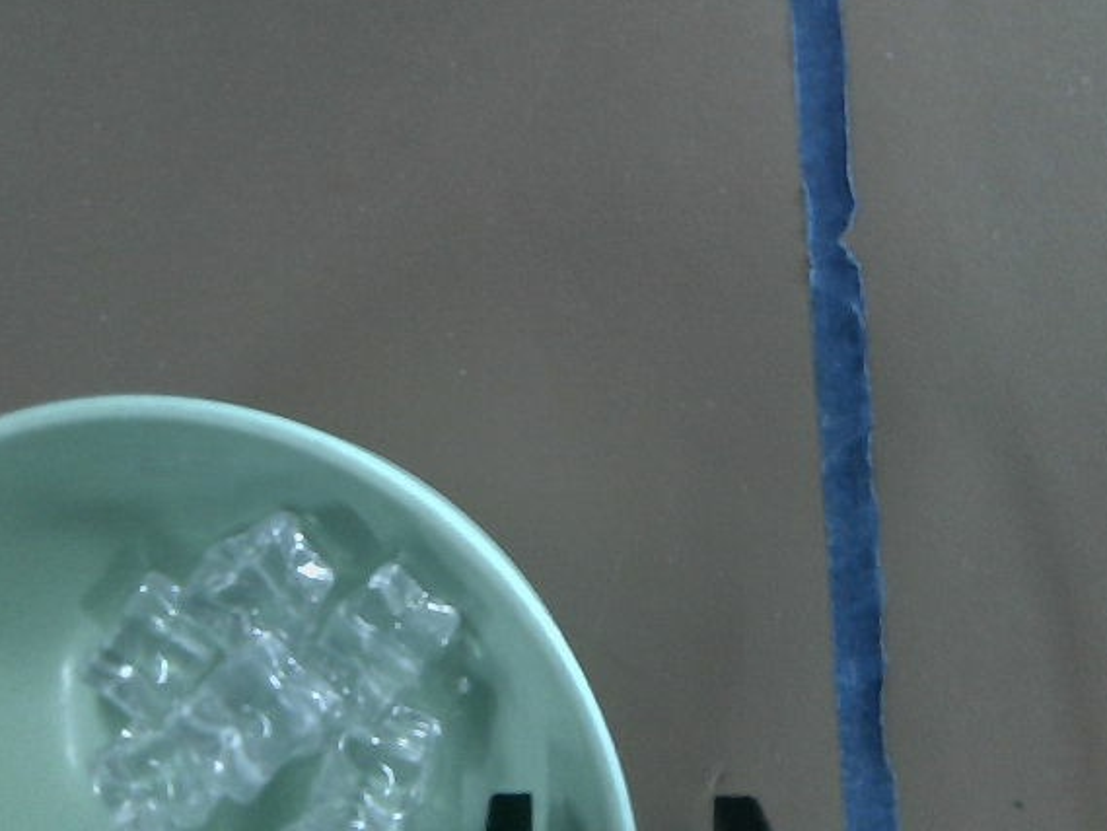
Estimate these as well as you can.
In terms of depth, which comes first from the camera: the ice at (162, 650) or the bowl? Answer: bowl
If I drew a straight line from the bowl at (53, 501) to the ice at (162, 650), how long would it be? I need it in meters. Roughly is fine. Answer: 0.04
